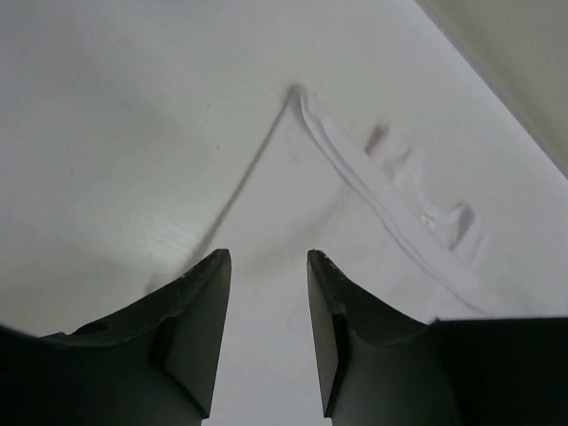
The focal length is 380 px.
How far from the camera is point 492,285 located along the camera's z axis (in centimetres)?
41.6

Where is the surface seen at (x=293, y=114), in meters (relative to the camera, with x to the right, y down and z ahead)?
(0.007, -0.074, 0.285)

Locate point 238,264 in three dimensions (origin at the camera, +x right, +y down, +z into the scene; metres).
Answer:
(-0.030, 0.034, 0.250)

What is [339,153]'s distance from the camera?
307 mm

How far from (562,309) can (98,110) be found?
594 millimetres

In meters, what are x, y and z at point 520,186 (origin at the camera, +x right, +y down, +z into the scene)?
(0.294, -0.033, 0.470)

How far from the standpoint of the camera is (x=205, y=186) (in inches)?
9.51

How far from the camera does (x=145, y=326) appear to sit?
0.075 meters

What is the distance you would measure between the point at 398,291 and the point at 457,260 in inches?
3.65

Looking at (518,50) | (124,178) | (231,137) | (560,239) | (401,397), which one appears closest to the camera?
(401,397)

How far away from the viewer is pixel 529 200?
482mm

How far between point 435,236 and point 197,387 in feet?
1.051

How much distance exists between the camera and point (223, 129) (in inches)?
9.92

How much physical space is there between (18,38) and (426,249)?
342 millimetres

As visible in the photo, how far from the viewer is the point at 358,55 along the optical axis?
32.9cm

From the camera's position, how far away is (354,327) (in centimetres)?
7.2

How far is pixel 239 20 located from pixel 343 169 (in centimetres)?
13.4

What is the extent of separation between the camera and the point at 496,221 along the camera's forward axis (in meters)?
0.433

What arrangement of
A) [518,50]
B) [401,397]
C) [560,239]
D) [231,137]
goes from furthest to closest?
[560,239], [518,50], [231,137], [401,397]

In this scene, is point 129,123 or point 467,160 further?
point 467,160

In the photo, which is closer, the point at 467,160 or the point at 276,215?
the point at 276,215

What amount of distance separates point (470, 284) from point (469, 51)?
0.263 metres

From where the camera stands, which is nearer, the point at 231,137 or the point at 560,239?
the point at 231,137
